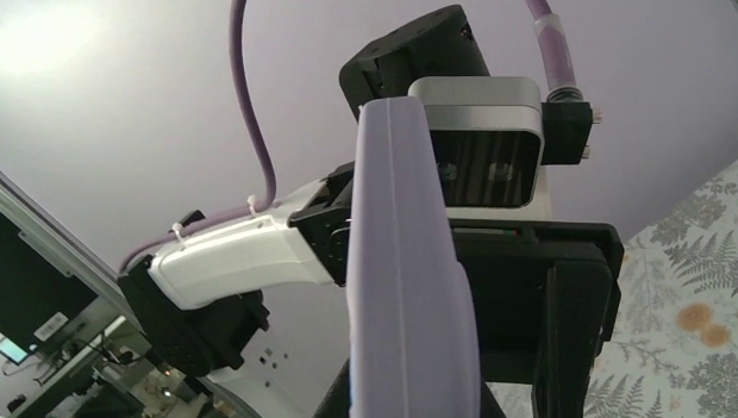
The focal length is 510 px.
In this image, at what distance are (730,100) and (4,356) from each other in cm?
417.0

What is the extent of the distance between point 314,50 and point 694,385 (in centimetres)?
62.6

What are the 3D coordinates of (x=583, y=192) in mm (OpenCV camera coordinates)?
(343, -27, 792)

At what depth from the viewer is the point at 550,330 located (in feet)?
0.532

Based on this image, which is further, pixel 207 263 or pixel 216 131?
pixel 216 131

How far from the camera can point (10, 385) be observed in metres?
3.545

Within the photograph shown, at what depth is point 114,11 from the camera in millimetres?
728

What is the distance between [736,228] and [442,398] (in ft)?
2.367

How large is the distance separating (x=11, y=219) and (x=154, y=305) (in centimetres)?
53.1

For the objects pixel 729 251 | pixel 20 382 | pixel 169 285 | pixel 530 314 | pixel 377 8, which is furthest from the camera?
pixel 20 382

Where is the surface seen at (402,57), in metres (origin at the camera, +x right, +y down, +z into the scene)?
(0.016, -0.068, 0.230)

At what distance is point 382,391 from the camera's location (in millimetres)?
61

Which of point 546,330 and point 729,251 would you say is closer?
point 546,330

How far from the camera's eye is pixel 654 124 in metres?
0.752

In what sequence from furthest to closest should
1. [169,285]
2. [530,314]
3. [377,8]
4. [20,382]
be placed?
[20,382], [377,8], [169,285], [530,314]

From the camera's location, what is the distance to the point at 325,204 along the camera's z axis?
32.1cm

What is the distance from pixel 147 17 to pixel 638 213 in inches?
31.41

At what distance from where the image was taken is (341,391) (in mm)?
76

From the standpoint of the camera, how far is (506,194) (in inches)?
6.74

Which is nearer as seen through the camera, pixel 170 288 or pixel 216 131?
pixel 170 288

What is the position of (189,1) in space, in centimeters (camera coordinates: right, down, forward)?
(-24.7, -28.7, 72.0)

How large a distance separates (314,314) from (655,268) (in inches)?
21.01

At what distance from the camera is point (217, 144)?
0.786m
